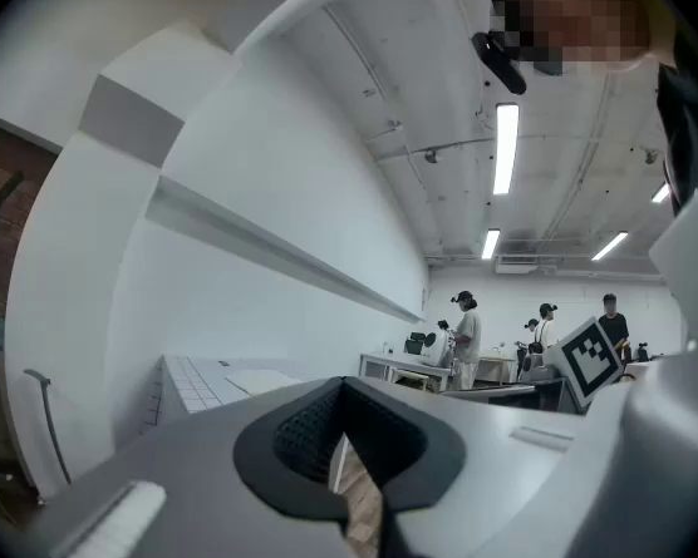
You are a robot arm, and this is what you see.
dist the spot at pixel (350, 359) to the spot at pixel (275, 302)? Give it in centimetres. 117.0 centimetres.
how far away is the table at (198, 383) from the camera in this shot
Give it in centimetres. 49.8 centimetres.
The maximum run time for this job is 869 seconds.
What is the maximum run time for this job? The maximum run time is 869 seconds.
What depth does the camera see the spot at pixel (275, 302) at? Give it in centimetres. 117.3 centimetres.
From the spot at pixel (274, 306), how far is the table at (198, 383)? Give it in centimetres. 69.4 centimetres.
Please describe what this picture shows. A wide-angle view past dark gripper jaws shows a white-walled room with long ceiling lights, a few people standing near tables, and a black-and-white square marker on the right.
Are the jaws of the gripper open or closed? The gripper is open at least a little, since there is a gap between its jaws.
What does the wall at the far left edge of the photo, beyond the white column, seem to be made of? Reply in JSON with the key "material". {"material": "brick"}
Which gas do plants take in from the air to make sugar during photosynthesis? Plants take in carbon dioxide.
